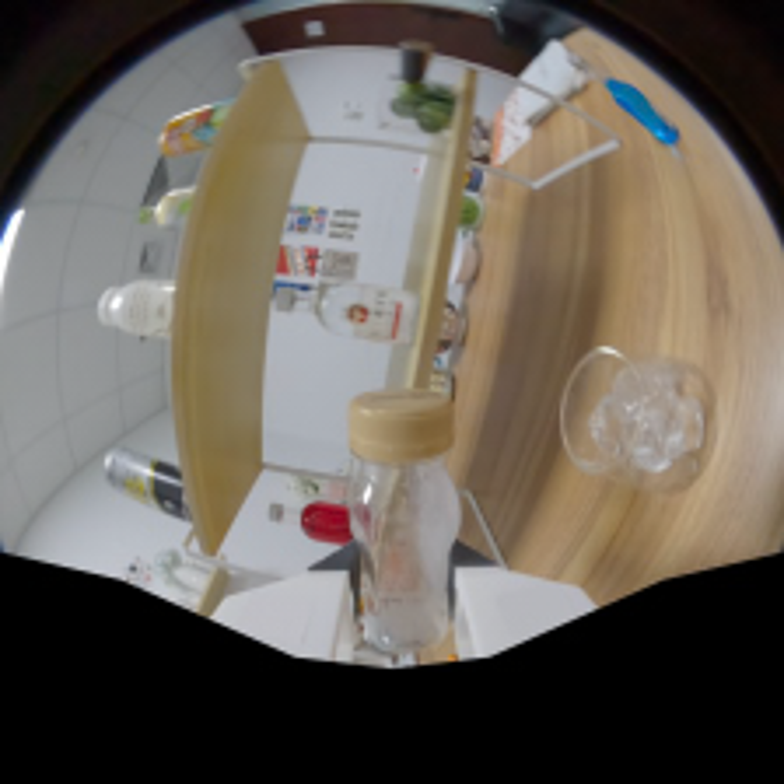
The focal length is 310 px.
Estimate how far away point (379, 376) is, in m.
2.080
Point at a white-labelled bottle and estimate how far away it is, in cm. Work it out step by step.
Position in the image: (379, 313)
Opposite edges: (342, 333), (349, 284)
Apparent size = sqrt((349 - 342)^2 + (333 - 284)^2) = 49 px
Physical size: about 3.2 cm
Depth = focal length * physical size / apparent size = 310 * 3.2 / 49 = 20.2 cm
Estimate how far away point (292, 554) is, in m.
1.113
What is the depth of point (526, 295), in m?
0.357
